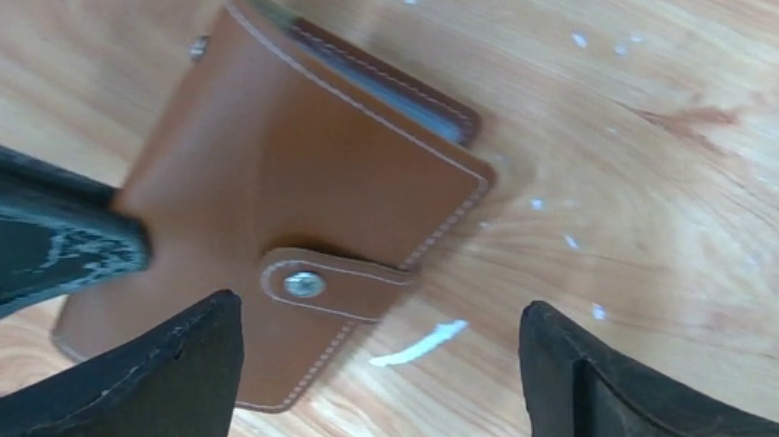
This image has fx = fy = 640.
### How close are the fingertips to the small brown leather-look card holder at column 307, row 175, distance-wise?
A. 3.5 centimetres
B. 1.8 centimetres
A.

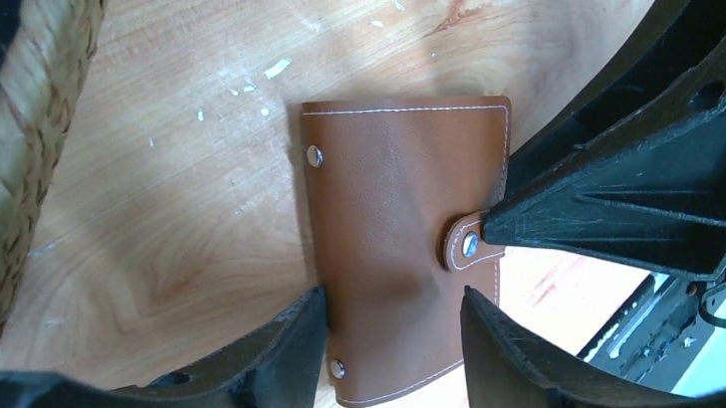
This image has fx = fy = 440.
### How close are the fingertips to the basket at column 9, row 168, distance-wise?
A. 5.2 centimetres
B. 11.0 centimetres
B.

